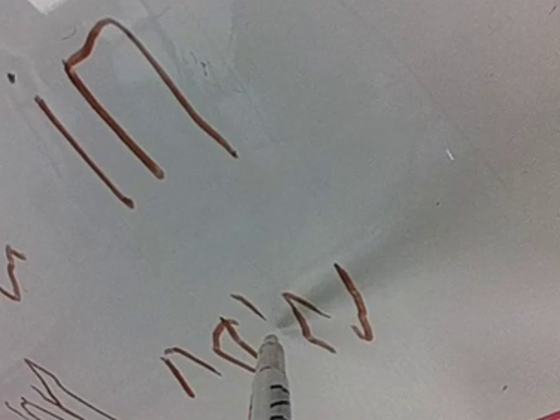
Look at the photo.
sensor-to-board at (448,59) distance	110 mm
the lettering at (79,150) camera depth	135 mm
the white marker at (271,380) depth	129 mm
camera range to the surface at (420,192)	133 mm
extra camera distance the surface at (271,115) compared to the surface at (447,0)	22 mm
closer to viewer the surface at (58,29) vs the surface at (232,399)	the surface at (58,29)
